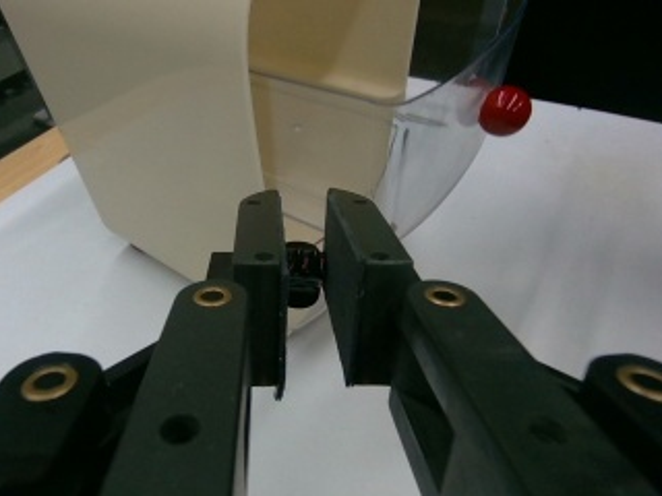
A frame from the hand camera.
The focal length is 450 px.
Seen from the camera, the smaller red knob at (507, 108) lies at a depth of 15.3 cm.
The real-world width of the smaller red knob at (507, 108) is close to 1.6 cm.
